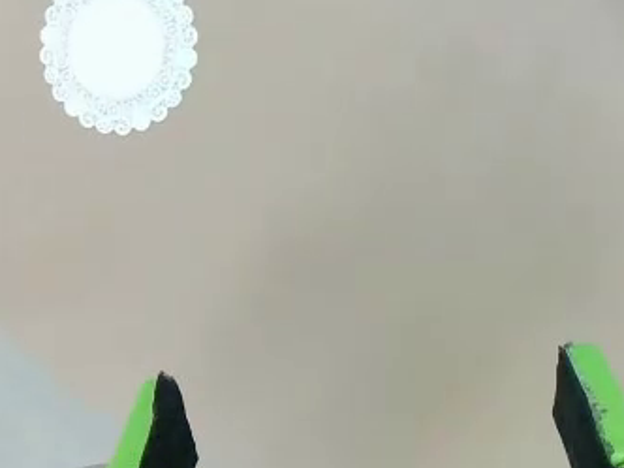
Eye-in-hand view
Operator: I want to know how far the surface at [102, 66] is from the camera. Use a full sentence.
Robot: In camera coordinates, the surface at [102, 66] has a depth of 0.362m.
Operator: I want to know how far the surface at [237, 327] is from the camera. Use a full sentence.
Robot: In camera coordinates, the surface at [237, 327] has a depth of 0.386m.
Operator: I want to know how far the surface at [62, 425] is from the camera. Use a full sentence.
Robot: In camera coordinates, the surface at [62, 425] has a depth of 1.503m.
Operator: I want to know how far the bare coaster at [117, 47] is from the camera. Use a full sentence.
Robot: In camera coordinates, the bare coaster at [117, 47] has a depth of 0.358m.
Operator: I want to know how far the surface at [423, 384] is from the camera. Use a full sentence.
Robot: In camera coordinates, the surface at [423, 384] has a depth of 0.373m.
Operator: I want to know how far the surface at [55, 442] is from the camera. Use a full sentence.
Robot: In camera coordinates, the surface at [55, 442] has a depth of 1.520m.
